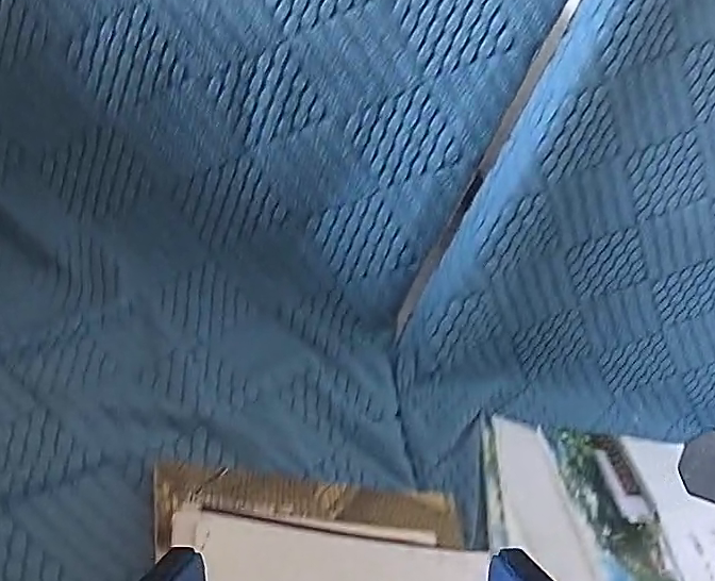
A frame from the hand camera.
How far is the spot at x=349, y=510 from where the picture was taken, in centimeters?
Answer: 45.9
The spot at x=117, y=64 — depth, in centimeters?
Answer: 49.1
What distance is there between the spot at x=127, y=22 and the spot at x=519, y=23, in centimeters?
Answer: 25.0
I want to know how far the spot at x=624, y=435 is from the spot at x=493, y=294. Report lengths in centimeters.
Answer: 20.4
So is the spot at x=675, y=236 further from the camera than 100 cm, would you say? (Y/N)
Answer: N.
